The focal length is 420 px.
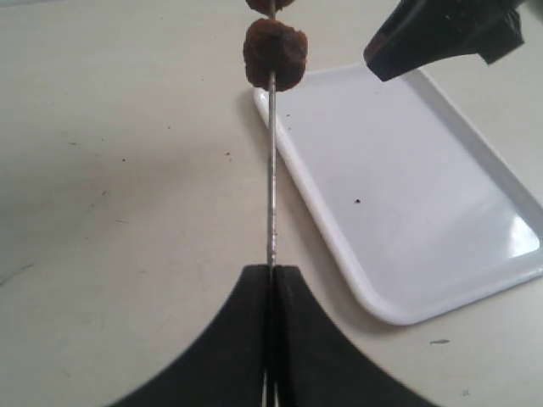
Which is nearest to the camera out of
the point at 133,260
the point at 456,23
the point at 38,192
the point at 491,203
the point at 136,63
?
the point at 456,23

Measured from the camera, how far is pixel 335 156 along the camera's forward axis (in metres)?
0.37

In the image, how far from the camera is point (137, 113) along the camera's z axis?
14.88 inches

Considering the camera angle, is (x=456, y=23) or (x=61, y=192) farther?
(x=61, y=192)

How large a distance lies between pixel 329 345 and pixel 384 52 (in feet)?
0.65

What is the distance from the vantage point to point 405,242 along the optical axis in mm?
321

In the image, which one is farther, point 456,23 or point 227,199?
point 227,199

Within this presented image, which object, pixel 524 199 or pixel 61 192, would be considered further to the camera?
pixel 524 199

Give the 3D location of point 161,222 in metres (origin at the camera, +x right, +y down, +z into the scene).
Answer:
(-0.080, 0.028, 0.311)

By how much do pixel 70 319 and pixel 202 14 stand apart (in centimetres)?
36.2

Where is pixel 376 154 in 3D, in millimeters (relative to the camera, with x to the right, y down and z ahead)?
(95, -26, 375)

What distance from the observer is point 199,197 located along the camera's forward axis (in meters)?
0.33

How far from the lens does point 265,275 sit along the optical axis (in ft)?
0.35

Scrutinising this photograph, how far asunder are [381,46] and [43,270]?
0.836 ft

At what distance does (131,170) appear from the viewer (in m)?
0.34

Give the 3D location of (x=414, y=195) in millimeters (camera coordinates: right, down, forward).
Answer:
(121, 9, 351)

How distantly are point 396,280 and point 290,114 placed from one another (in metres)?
0.18

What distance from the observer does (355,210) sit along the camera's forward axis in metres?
0.33

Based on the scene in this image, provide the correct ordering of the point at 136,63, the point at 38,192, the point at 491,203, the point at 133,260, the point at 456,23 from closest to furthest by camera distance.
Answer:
the point at 456,23 → the point at 133,260 → the point at 38,192 → the point at 491,203 → the point at 136,63

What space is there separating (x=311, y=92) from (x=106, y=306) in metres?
0.27

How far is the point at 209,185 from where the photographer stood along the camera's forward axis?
336 mm

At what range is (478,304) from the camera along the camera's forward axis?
0.30 m

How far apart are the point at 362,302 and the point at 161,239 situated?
0.482ft
